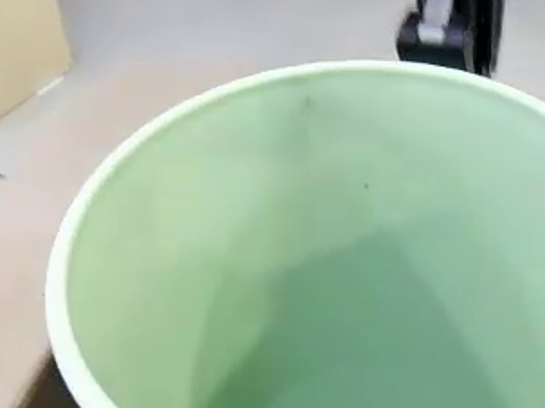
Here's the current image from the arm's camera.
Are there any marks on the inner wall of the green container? Yes, there are a couple of tiny dark specks on its otherwise plain inner wall.
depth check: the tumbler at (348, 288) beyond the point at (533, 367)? yes
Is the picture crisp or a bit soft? A bit soft and blurry.
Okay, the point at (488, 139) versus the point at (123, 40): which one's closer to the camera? From the camera's viewpoint, the closer of the point at (488, 139) and the point at (123, 40) is the point at (488, 139).
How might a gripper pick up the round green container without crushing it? Pinch its rim or wall gently, with one finger inside and one outside.
